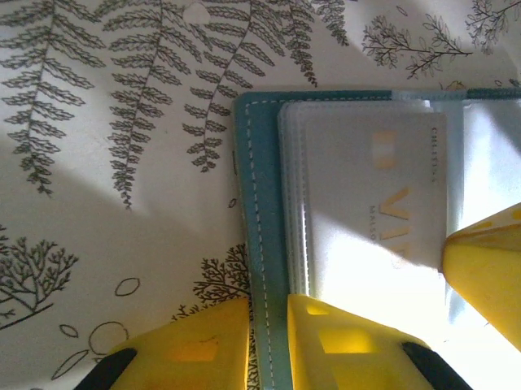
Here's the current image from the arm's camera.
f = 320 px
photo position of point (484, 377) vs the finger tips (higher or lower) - lower
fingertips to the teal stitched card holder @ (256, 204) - 3.2 centimeters
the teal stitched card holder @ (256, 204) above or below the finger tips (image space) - above
